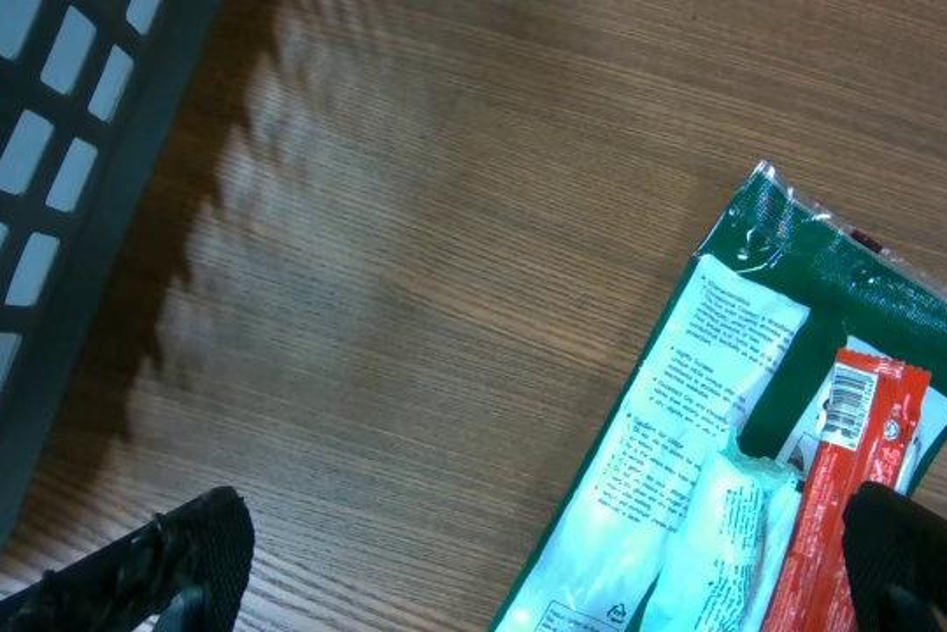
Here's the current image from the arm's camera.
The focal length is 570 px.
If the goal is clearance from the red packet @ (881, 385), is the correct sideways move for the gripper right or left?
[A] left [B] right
A
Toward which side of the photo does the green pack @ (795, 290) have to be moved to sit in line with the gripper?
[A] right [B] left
B
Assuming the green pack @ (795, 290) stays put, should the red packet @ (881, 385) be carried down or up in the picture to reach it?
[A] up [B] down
A
